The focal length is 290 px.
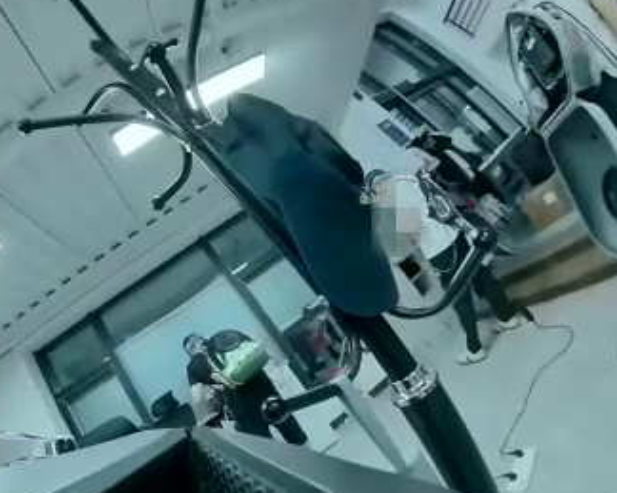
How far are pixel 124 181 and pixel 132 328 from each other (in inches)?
68.23

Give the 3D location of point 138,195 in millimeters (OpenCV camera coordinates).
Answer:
(-1577, -549, 2431)

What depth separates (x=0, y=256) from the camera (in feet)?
4.771

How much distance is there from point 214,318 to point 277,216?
10.121ft

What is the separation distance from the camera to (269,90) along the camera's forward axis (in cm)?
270.3

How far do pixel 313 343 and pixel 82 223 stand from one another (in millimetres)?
2728

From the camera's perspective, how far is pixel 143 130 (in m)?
1.529

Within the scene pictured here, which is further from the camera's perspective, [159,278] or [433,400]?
[159,278]

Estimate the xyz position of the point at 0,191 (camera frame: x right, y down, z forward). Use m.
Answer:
(-1.951, -0.477, 1.189)

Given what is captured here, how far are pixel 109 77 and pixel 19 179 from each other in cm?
95.1

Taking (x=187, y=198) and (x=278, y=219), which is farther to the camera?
(x=187, y=198)

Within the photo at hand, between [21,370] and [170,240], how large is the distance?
2.371m

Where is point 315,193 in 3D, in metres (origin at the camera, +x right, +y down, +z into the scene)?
(0.006, -0.043, 0.245)

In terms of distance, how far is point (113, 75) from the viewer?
1309 millimetres

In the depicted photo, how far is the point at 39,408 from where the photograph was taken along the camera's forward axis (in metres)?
1.811

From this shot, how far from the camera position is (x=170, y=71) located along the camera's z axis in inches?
10.09

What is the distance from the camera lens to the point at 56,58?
3.433 feet

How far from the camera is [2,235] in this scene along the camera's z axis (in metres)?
1.377

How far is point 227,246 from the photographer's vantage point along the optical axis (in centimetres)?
348.8

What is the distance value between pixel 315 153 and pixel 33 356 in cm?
392.4

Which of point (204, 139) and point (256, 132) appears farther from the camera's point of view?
point (204, 139)

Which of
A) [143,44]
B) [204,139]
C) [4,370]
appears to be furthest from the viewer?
[4,370]

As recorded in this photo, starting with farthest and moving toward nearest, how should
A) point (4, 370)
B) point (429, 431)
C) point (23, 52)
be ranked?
point (4, 370)
point (23, 52)
point (429, 431)
